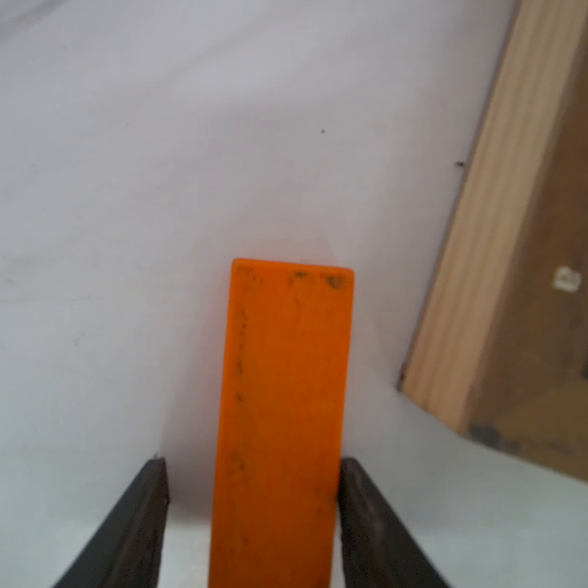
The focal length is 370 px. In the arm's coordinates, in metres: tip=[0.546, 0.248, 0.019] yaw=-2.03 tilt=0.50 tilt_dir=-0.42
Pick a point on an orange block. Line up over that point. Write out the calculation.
Orange block: at (282, 415)
Going straight down, the gripper lands at: (249, 485)
Offset right in the picture ≈ 0.007 m
Offset up in the picture ≈ 0.021 m
Picture right, in the arm's axes = (cos(yaw), sin(yaw)) = (cos(-2.03), sin(-2.03)) = (-0.443, -0.896)
Picture up, in the arm's axes = (-sin(yaw), cos(yaw)) = (0.896, -0.443)
Move = offset right × picture right + offset up × picture up = 0.007 × (-0.443, -0.896) + 0.021 × (0.896, -0.443) = (0.016, -0.016) m
New position = tip + move = (0.546, 0.248) + (0.016, -0.016) = (0.562, 0.232) m
Distance to move = √(0.016² + (-0.016)²) = 0.023 m
Lined up to begin with (within 0.02 m)? 0.023 ≥ 0.02, so no
